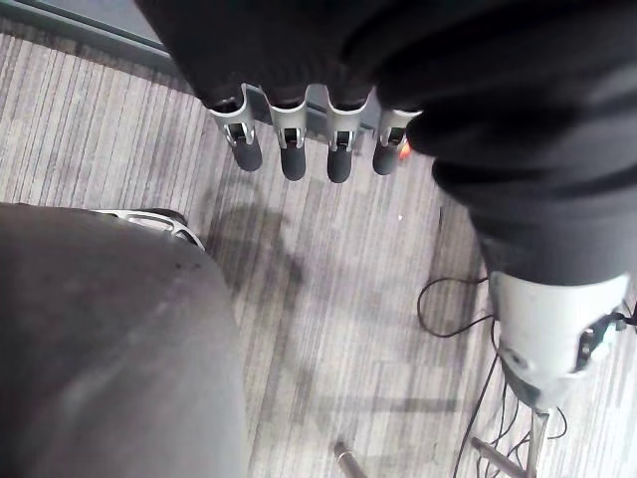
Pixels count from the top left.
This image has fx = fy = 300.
What's the length of the vector from the surface at (127, 405) to the surface at (199, 121)? 0.551 m.
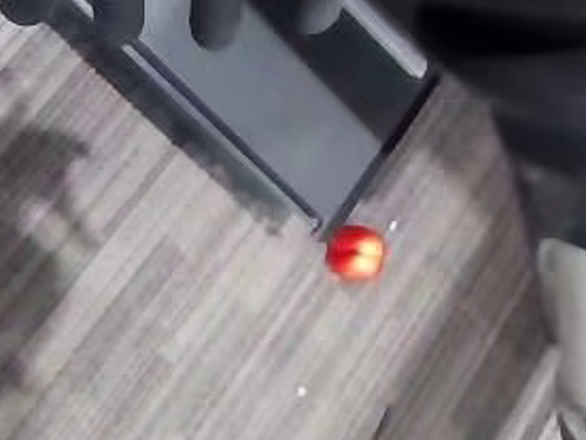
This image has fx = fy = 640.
What's the length of the vector from the surface at (100, 351) to the surface at (347, 381)? 0.270 m.
